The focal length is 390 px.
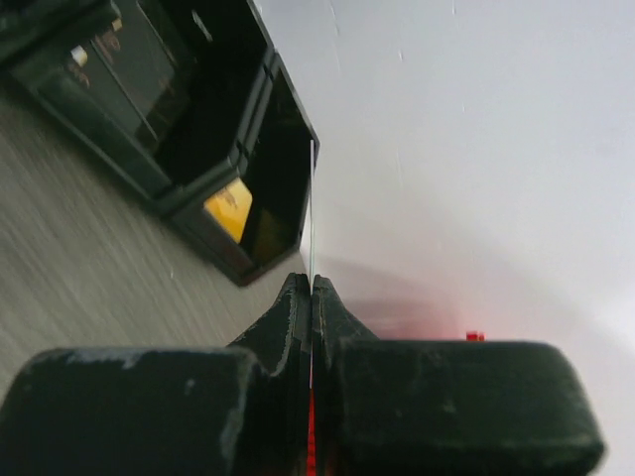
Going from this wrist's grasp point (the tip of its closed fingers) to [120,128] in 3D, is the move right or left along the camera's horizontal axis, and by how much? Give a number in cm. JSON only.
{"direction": "left", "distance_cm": 11.3}

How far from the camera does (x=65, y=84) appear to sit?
199 millimetres

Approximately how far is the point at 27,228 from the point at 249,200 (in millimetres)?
202

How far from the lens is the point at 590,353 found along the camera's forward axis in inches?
22.30

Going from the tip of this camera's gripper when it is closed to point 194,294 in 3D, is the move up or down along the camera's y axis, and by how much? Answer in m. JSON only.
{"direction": "down", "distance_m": 0.029}

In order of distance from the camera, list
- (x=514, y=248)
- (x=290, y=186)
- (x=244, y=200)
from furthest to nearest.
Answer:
1. (x=514, y=248)
2. (x=290, y=186)
3. (x=244, y=200)

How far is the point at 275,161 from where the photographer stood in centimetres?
43.1

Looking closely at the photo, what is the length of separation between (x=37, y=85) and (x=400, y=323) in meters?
0.563

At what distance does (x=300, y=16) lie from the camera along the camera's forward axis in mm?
434

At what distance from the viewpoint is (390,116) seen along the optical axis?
467 mm

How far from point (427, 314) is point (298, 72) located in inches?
15.79

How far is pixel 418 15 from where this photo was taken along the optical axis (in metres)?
0.405

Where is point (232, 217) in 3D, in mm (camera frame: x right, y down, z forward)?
(-79, -21, 361)

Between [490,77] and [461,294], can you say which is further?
[461,294]

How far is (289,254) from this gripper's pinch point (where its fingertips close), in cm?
22.2

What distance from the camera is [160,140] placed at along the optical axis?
0.956 ft

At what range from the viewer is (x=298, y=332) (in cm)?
9.5

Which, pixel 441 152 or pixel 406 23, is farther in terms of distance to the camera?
pixel 441 152

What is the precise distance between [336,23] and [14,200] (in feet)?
1.186

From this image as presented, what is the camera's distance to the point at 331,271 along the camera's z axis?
614 millimetres

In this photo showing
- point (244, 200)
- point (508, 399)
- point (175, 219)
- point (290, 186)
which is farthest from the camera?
point (290, 186)

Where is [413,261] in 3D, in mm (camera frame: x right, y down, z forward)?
(137, 31, 566)

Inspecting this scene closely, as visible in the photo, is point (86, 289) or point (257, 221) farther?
point (257, 221)

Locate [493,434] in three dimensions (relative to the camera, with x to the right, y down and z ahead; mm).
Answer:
(13, 15, 29)

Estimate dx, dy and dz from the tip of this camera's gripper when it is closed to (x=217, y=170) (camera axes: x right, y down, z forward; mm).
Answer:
(-67, -67, 122)

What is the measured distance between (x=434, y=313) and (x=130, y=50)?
52.2cm

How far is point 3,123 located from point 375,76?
36.0cm
